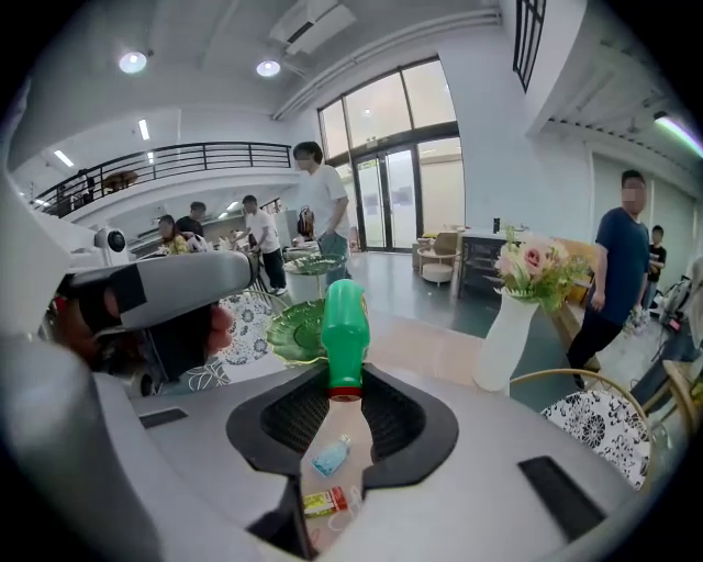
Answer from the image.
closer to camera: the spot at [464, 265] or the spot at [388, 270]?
The spot at [464, 265]
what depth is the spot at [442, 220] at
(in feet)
Around 10.1 feet
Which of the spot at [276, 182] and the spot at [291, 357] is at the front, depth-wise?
The spot at [291, 357]
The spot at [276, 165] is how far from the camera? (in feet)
Around 13.6 feet
